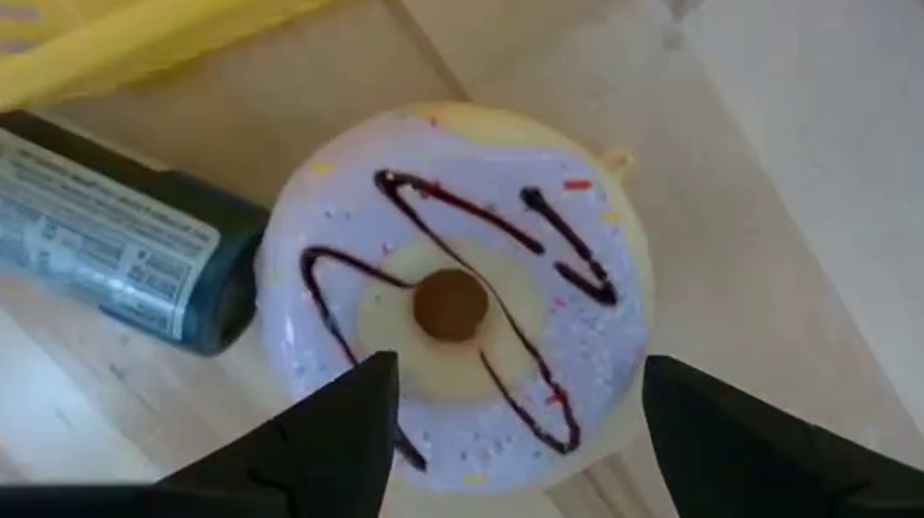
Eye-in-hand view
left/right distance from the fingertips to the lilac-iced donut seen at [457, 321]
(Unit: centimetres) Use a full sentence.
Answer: Compared with the fingertips, the lilac-iced donut seen at [457, 321] sits off to the side by 1.3 centimetres left.
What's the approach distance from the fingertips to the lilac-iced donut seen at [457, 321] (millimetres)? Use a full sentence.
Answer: The lilac-iced donut seen at [457, 321] lies ahead of the gripper tips, along the gripper axis, by 7 millimetres.
